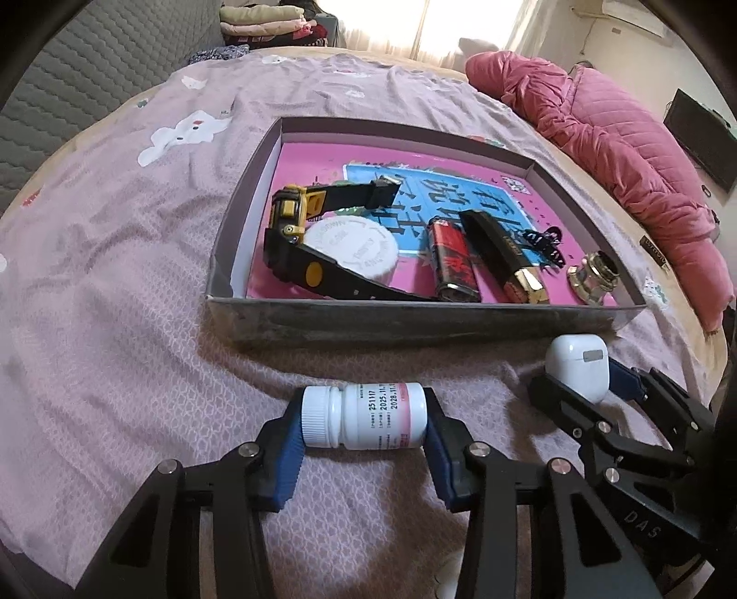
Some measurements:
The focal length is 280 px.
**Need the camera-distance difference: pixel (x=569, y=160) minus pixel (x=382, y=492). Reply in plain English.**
Pixel (x=569, y=160) is more remote from the camera than pixel (x=382, y=492) by 411 millimeters.

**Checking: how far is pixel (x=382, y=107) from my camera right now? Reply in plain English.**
The depth at pixel (x=382, y=107) is 337 millimeters.

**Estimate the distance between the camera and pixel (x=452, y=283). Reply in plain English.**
In camera coordinates, pixel (x=452, y=283) has a depth of 117 millimeters.

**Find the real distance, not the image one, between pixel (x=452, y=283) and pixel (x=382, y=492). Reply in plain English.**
Measured in 3D, the distance from pixel (x=452, y=283) to pixel (x=382, y=492) is 92 millimeters.

